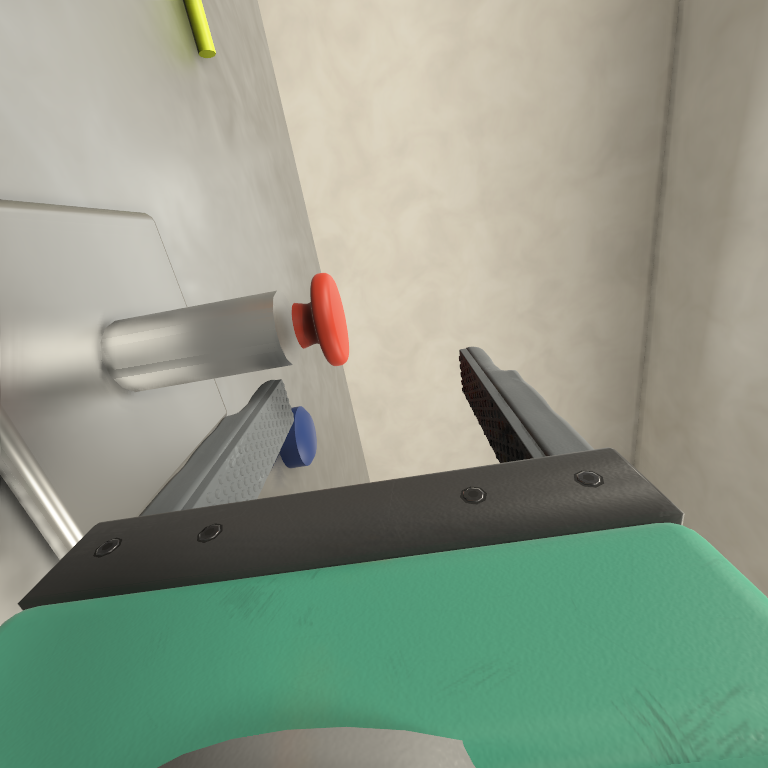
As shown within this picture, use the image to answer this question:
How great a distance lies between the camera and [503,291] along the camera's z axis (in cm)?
315.9

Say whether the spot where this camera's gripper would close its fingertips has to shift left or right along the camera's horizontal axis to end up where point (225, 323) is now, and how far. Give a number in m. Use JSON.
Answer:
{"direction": "left", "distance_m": 0.064}

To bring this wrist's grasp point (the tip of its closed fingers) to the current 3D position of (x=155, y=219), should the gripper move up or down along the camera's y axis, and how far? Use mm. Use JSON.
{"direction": "up", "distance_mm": 108}

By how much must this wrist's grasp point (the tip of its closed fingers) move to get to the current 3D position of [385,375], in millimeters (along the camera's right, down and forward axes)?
(19, -81, 3263)

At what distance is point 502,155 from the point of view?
109.27 inches

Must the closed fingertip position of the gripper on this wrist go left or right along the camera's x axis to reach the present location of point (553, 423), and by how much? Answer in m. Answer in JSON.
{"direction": "right", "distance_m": 0.053}

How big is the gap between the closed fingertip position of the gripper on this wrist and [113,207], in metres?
0.176

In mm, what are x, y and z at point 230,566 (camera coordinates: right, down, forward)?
(-26, 31, 61)

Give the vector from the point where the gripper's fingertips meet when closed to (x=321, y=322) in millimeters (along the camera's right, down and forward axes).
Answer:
(-21, -27, -33)

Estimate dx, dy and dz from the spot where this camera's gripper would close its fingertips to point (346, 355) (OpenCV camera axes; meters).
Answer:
(-0.013, -0.014, -0.012)

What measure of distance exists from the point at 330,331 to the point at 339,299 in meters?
0.033

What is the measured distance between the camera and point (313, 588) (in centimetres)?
5.4

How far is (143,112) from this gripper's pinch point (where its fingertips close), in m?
0.248

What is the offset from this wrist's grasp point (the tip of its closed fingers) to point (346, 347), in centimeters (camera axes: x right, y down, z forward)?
(-1.3, -1.9, -0.8)

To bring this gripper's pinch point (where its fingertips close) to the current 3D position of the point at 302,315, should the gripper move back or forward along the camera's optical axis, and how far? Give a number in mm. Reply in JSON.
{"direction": "back", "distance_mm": 20}

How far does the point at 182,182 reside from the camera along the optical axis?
28.0 cm

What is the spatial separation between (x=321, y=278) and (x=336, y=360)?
36 mm

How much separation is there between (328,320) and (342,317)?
29mm

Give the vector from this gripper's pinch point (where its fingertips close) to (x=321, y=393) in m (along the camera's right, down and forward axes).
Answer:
(-0.100, 0.015, 0.427)

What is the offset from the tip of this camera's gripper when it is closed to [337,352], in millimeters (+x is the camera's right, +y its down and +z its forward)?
(-15, -15, -24)
